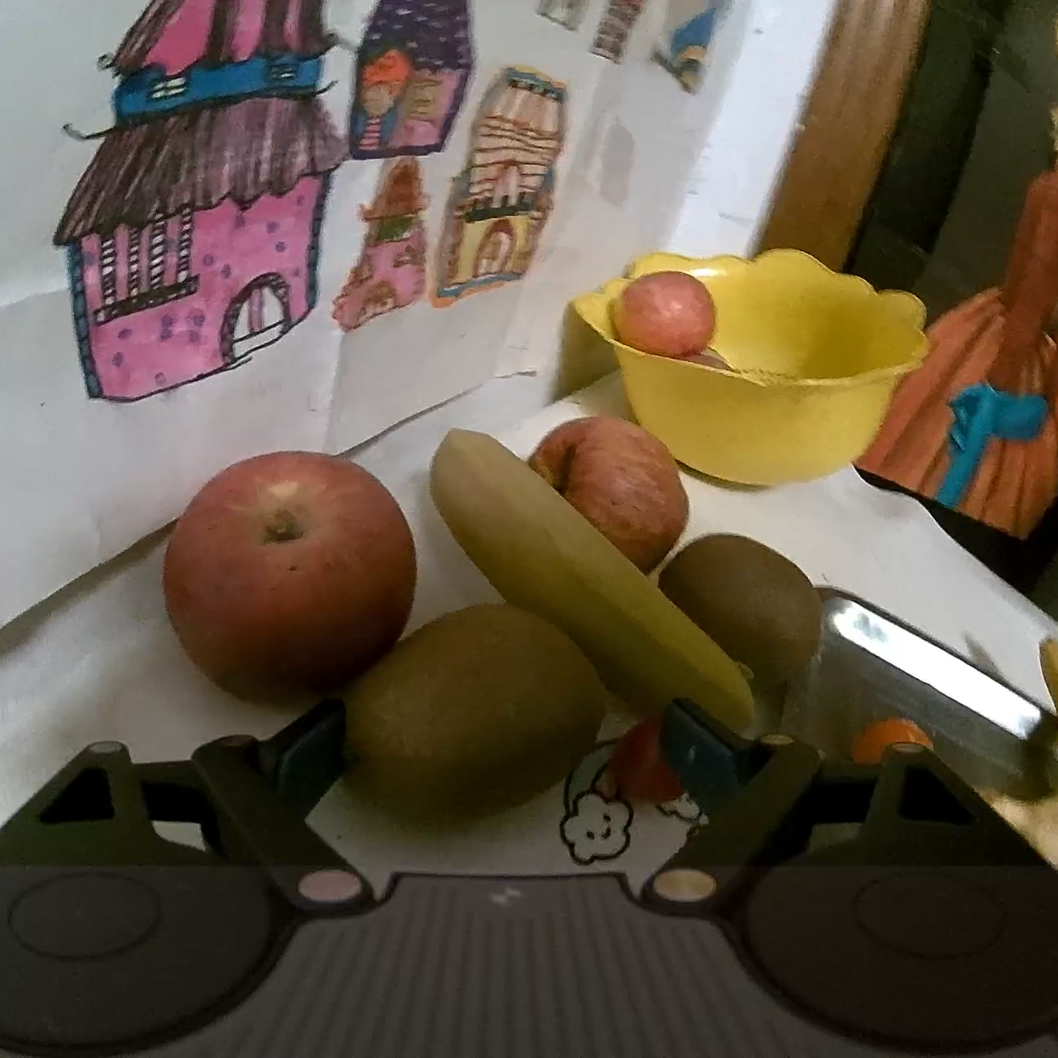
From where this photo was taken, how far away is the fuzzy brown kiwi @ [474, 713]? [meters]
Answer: About 0.131m
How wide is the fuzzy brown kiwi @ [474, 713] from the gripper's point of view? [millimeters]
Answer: About 65mm
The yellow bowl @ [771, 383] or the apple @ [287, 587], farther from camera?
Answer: The yellow bowl
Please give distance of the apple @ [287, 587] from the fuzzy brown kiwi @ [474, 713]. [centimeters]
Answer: About 5.1cm
